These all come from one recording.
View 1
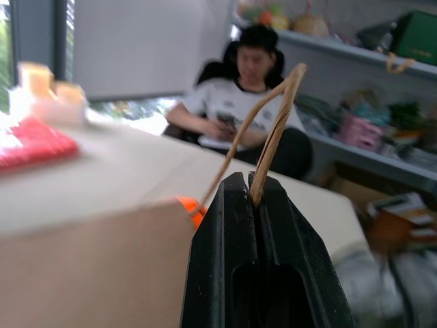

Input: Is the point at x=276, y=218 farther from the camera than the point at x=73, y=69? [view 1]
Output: No.
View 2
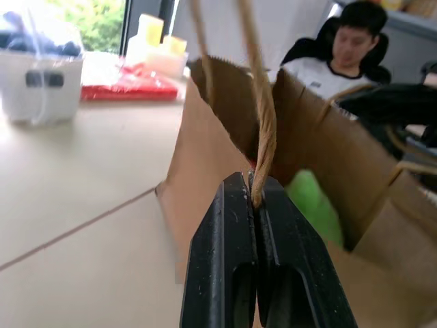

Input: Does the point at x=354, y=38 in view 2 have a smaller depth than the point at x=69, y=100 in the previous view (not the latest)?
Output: No.
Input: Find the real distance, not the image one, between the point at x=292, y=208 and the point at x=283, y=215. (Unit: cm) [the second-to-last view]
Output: 0.5 centimetres.
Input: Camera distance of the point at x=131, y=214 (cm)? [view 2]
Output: 26.3 centimetres.
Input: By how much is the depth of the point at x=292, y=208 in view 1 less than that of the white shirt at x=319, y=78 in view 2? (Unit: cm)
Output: 104.0 centimetres.
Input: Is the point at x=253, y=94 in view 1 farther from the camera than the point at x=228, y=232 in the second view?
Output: Yes.
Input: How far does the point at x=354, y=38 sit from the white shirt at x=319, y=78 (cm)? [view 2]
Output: 18.9 centimetres.
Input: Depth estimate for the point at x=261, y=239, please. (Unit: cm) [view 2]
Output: 6.5 centimetres.
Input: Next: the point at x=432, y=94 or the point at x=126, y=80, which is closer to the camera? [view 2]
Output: The point at x=432, y=94.
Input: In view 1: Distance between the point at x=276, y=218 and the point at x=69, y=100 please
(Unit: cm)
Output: 68.7 centimetres.
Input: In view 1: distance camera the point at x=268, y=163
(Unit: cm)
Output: 7.8 centimetres.
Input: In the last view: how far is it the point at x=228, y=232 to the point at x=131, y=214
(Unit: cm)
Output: 22.2 centimetres.
